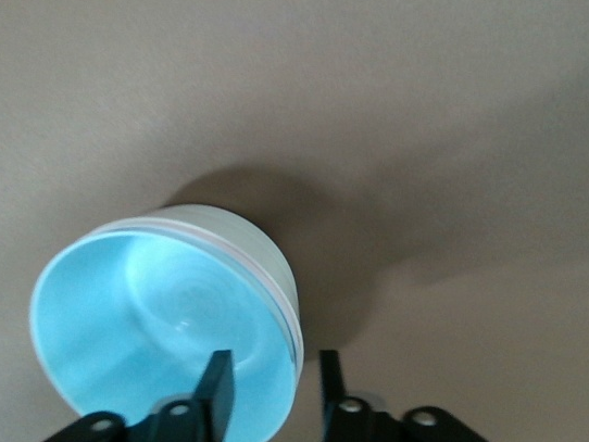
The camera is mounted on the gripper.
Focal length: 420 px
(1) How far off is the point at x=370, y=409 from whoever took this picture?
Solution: 11.5 centimetres
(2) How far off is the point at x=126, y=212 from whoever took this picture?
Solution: 20.9 centimetres
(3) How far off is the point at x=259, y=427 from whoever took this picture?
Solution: 17.5 centimetres
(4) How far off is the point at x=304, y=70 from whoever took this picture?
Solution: 17.0 centimetres
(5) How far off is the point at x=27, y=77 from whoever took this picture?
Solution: 19.2 centimetres
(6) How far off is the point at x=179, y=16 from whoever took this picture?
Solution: 17.2 centimetres
